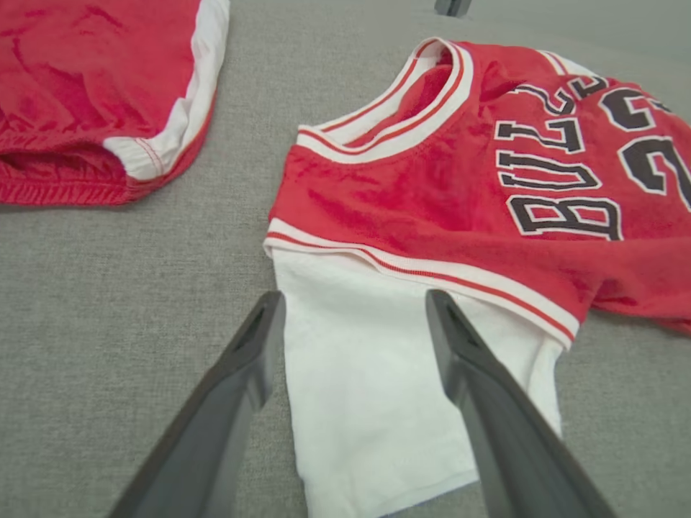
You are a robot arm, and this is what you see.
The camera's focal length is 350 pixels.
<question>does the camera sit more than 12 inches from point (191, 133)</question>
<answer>nope</answer>
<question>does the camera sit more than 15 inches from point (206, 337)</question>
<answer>nope</answer>
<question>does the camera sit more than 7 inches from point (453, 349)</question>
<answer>nope</answer>
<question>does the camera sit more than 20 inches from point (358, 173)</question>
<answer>nope</answer>
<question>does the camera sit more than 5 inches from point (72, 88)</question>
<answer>yep</answer>
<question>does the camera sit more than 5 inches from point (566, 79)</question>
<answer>yep</answer>
